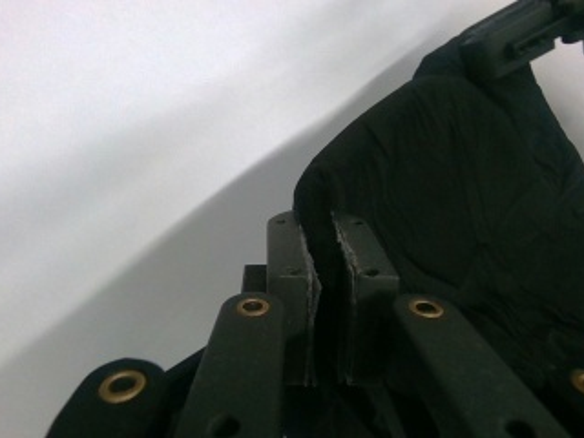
> Would you say the white table near column 75, row 137 or point column 488, row 70 is farther from the camera?
point column 488, row 70
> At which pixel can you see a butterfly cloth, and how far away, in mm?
not found
> Check whether the camera can see a black cloth. Answer yes or no.
yes
